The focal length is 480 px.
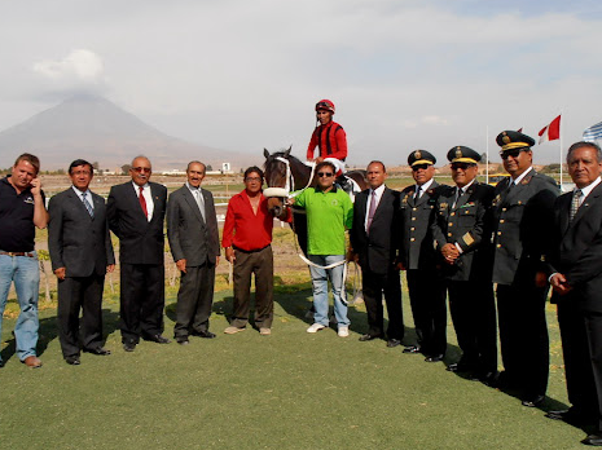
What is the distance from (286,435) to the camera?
3661 mm

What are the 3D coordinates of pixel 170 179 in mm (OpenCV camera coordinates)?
(-17150, -5999, 63057)

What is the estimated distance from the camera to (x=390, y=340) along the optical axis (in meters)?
5.84

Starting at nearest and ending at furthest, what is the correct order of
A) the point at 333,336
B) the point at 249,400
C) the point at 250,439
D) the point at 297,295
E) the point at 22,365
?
the point at 250,439
the point at 249,400
the point at 22,365
the point at 333,336
the point at 297,295

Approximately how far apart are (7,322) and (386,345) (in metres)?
5.38

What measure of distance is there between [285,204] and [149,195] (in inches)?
68.9

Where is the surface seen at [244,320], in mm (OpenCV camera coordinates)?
(-775, 1292, 6533)

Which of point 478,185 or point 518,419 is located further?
point 478,185

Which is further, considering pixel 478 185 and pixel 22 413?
pixel 478 185

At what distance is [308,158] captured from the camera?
7.77 meters

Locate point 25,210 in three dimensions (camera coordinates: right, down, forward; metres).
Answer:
(-2.85, -0.15, 4.94)

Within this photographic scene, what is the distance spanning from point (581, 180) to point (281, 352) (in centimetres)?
351

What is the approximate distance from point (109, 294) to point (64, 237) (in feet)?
13.9

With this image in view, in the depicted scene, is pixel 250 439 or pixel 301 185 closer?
pixel 250 439

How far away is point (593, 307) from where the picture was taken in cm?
353

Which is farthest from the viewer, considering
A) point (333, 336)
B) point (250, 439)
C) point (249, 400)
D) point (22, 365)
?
point (333, 336)

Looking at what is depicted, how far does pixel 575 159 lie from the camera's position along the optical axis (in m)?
3.59

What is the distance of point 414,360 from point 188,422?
8.57ft

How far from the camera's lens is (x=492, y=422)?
389 centimetres

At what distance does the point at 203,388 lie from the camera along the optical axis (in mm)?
4536

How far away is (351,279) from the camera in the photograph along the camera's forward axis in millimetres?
10531

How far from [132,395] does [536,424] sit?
3454mm

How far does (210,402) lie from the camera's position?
166 inches
